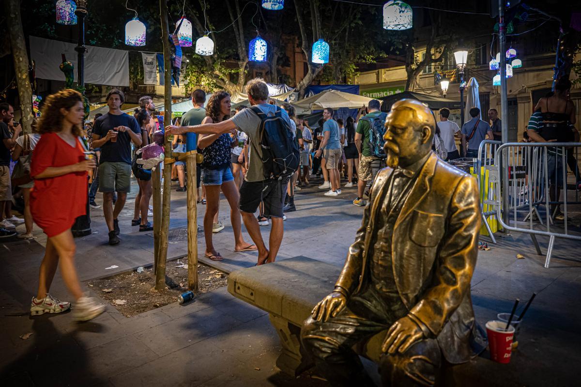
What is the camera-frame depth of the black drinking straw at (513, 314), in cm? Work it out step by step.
Opposite edges: (518, 298), (506, 329)
Real span across the line of sight ≈ 15.4 cm
Span in pixels = √((518 − 506)² + (329 − 298)²) = 33 px
Focal length ≈ 410 px
Distance from the camera = focal length × real span / span in pixels = 410 × 15.4 / 33 = 191.3 cm
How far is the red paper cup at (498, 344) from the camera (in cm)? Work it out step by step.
Opposite edges: (499, 320), (499, 363)
Real span across the line of sight ≈ 18.8 cm
Span in pixels = 363 − 320 = 43 px
Distance from the camera = focal length × real span / span in pixels = 410 × 18.8 / 43 = 179.3 cm
